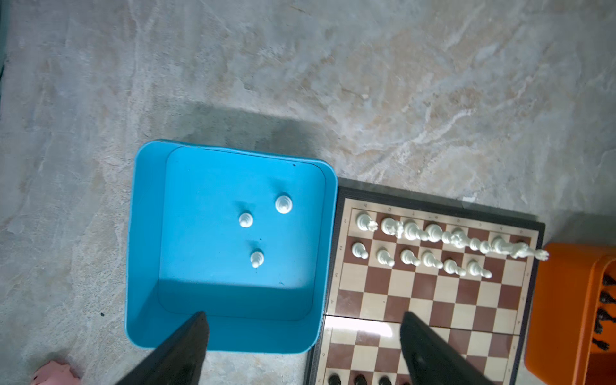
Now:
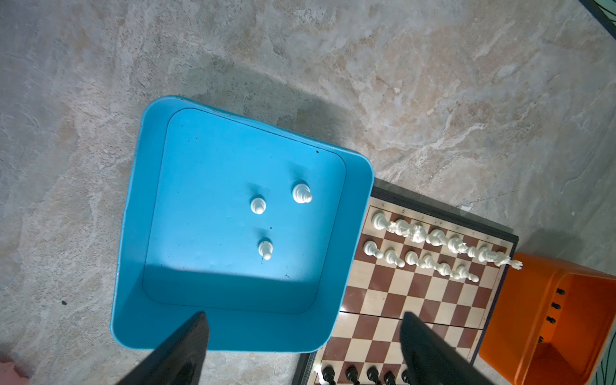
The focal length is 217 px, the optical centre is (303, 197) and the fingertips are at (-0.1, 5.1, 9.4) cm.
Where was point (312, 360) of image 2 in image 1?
[316, 367]
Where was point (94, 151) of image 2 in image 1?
[116, 191]
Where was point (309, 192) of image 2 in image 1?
[289, 202]
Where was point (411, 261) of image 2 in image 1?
[406, 260]
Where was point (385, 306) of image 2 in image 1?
[387, 310]
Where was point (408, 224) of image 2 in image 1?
[396, 222]
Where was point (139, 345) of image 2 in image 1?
[150, 347]
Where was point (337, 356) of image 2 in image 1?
[342, 364]
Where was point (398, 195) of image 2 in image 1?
[382, 194]
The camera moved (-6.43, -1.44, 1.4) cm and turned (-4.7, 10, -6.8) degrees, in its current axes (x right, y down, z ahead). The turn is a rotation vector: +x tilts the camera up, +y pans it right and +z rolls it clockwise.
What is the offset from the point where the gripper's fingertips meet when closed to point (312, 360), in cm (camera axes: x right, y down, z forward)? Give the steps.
Same point in image 1: (316, 367)
Lens distortion: small
With the camera's turn undone = (316, 367) rotated by (4.7, -10, 6.8) degrees = (260, 340)
Shift in x = 260 - 312 = -52 px
Pixels from centre = 260 - 303 = -43 px
Depth = (focal length * move right - pixels from centre * move ahead) / shift = (217 * (-6.43) - (-43) * 1.4) / (-52) = (-1395.31 - (-60.2)) / (-52) = -1335.11 / (-52) = 25.7 cm
Right of the camera ≈ 1.1 cm
Down from the camera ≈ 17.9 cm
Offset = (right, down, depth) - fingertips = (1.1, 17.9, 25.7) - (-0.1, 5.1, 9.4) = (1.2, 12.8, 16.3) cm
Between the fingers? no
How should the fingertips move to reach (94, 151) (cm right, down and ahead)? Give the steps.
Same point in image 1: (116, 191)
Lens distortion: small
With the camera's turn undone = (116, 191) rotated by (4.7, -10, 6.8) degrees = (38, 141)
Shift in x = 38 - 94 = -56 px
Pixels from centre = 38 - 303 = -265 px
Depth = (focal length * move right - pixels from centre * move ahead) / shift = (217 * (-6.43) - (-265) * 1.4) / (-56) = (-1395.31 - (-371)) / (-56) = -1024.31 / (-56) = 18.3 cm
Right of the camera ≈ -17.7 cm
Down from the camera ≈ -3.7 cm
Offset = (right, down, depth) - fingertips = (-17.7, -3.7, 18.3) - (-0.1, 5.1, 9.4) = (-17.6, -8.8, 8.9) cm
Between the fingers? no
